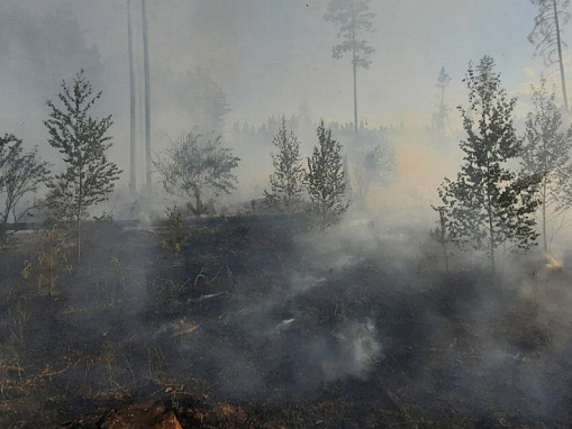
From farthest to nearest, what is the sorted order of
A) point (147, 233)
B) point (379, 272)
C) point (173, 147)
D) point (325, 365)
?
point (173, 147), point (147, 233), point (379, 272), point (325, 365)

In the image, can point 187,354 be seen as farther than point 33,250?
No

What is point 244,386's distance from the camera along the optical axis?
23.1 ft

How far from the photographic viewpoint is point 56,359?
7.45 metres

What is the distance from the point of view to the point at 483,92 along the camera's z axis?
35.3 ft

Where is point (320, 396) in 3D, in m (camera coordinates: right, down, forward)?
(0.65, 3.53, 6.80)

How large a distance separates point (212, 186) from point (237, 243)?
743 centimetres

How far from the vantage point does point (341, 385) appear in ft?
23.7

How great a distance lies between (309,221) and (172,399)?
10.8 meters

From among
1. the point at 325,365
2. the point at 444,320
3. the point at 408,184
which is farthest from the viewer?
the point at 408,184

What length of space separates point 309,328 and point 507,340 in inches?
199

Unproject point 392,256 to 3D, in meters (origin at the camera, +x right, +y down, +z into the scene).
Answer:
(4.50, 1.75, 14.65)

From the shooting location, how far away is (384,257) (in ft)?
47.5

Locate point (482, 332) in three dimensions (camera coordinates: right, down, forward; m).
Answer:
(5.23, 3.14, 9.42)

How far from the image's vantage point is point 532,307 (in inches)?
425

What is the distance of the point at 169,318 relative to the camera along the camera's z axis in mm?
9382

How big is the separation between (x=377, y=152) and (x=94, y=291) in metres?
25.8

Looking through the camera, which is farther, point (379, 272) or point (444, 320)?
point (379, 272)

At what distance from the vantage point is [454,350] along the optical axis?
863 centimetres

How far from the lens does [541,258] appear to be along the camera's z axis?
559 inches

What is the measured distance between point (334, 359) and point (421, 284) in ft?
18.1

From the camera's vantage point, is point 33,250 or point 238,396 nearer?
point 238,396

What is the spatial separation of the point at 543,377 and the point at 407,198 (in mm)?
25536
